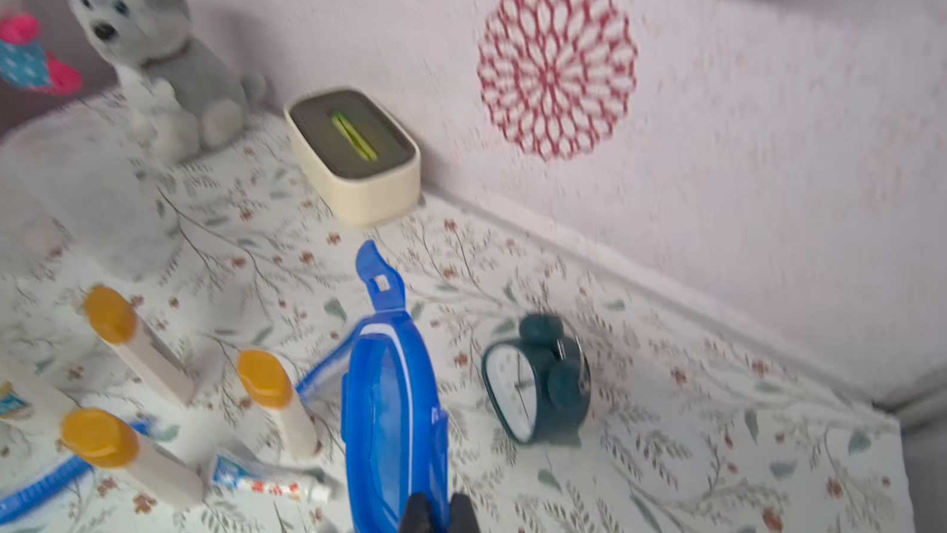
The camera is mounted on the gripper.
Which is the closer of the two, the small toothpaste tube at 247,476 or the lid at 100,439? The lid, I think.
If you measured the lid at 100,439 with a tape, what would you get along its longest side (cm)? It comes to about 4.4 centimetres.
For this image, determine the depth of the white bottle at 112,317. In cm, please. Its depth is about 27.3 centimetres.
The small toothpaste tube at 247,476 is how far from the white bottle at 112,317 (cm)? About 15.2 centimetres.
